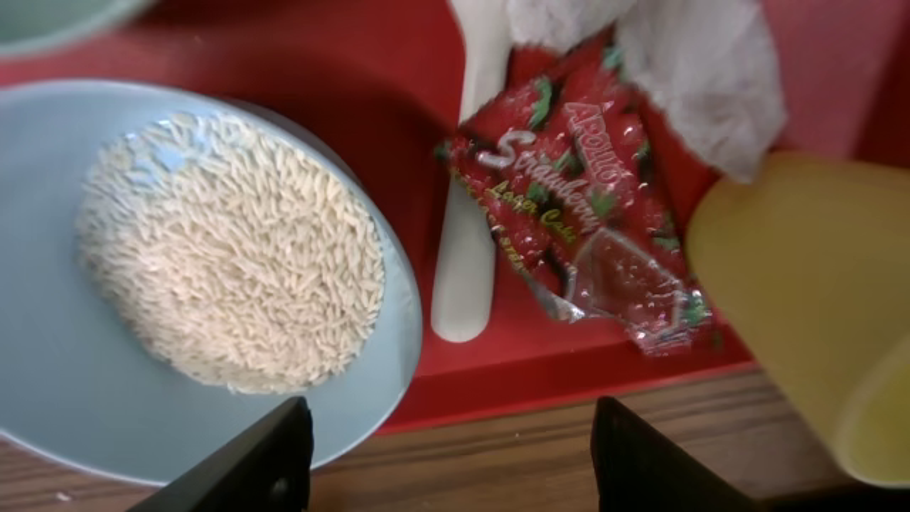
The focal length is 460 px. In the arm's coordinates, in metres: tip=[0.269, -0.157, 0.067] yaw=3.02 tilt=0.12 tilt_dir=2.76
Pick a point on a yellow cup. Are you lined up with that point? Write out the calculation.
Yellow cup: pixel (811, 297)
Going straight down, the gripper lands at: (428, 253)
Offset right in the picture ≈ 0.093 m
Offset up in the picture ≈ 0.011 m (as if seen from straight overhead; perspective puts the point's pixel below the landing spot)
Picture right, in the arm's axes = (cos(yaw), sin(yaw)) = (cos(3.02), sin(3.02)) = (-0.993, 0.121)
Picture up, in the arm's axes = (-sin(yaw), cos(yaw)) = (-0.121, -0.993)
Move = offset right × picture right + offset up × picture up = 0.093 × (-0.993, 0.121) + 0.011 × (-0.121, -0.993) = (-0.094, 0.000) m
Goal = tip + move = (0.269, -0.157) + (-0.094, 0.000) = (0.175, -0.157) m
Distance to move = √((-0.094)² + 0.000²) = 0.094 m
Lined up (within 0.02 m)? 0.094 ≥ 0.02, so no
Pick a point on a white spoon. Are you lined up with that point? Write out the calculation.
White spoon: pixel (469, 226)
Going straight down, the gripper lands at: (428, 253)
Offset right in the picture ≈ 0.014 m
Offset up in the picture ≈ 0.010 m
Picture right, in the arm's axes = (cos(yaw), sin(yaw)) = (cos(3.02), sin(3.02)) = (-0.993, 0.121)
Picture up, in the arm's axes = (-sin(yaw), cos(yaw)) = (-0.121, -0.993)
Move = offset right × picture right + offset up × picture up = 0.014 × (-0.993, 0.121) + 0.010 × (-0.121, -0.993) = (-0.015, -0.008) m
Goal = tip + move = (0.269, -0.157) + (-0.015, -0.008) = (0.254, -0.165) m
Distance to move = √((-0.015)² + (-0.008)²) = 0.017 m
Lined up (within 0.02 m)? 0.017 < 0.02, so yes
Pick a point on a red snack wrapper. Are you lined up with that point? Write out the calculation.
Red snack wrapper: pixel (577, 214)
Going straight down, the gripper lands at: (428, 253)
Offset right in the picture ≈ 0.048 m
Offset up in the picture ≈ 0.017 m
Picture right, in the arm's axes = (cos(yaw), sin(yaw)) = (cos(3.02), sin(3.02)) = (-0.993, 0.121)
Picture up, in the arm's axes = (-sin(yaw), cos(yaw)) = (-0.121, -0.993)
Move = offset right × picture right + offset up × picture up = 0.048 × (-0.993, 0.121) + 0.017 × (-0.121, -0.993) = (-0.050, -0.011) m
Goal = tip + move = (0.269, -0.157) + (-0.050, -0.011) = (0.219, -0.168) m
Distance to move = √((-0.050)² + (-0.011)²) = 0.051 m
Lined up (within 0.02 m)? 0.051 ≥ 0.02, so no
